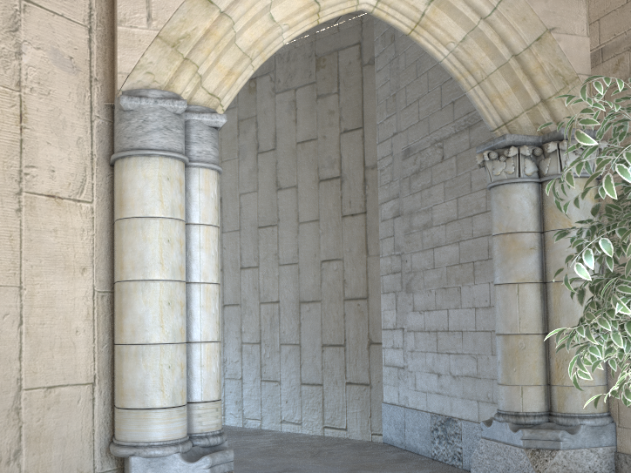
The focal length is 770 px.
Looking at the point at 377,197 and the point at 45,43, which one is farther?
the point at 377,197

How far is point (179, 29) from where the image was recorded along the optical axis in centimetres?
301

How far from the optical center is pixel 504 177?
11.7 ft

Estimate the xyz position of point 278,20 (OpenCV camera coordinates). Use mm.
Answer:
(-157, -914, 3322)

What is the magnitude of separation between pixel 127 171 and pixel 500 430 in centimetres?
202

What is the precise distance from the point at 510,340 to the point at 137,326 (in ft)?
5.57

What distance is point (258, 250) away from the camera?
686cm

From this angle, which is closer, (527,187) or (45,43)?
(45,43)

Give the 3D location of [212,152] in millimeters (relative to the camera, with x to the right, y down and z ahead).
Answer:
(-416, -336, 3129)

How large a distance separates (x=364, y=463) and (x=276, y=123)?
320 centimetres

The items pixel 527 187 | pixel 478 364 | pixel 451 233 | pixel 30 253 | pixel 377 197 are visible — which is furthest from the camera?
pixel 377 197

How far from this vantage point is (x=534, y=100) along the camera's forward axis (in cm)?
358

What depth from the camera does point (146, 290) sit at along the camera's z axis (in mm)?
2800

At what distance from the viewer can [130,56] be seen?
116 inches

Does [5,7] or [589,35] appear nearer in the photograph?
[5,7]

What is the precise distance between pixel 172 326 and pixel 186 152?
71 centimetres

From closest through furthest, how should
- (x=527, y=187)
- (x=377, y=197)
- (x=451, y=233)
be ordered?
(x=527, y=187), (x=451, y=233), (x=377, y=197)

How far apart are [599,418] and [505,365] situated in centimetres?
45

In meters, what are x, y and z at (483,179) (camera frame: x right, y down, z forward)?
(0.97, -0.33, 4.49)

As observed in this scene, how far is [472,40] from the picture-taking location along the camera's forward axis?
3.60 metres

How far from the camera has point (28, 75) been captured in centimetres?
273

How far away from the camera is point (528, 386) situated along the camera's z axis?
3.44 metres

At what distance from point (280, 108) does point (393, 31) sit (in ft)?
4.64
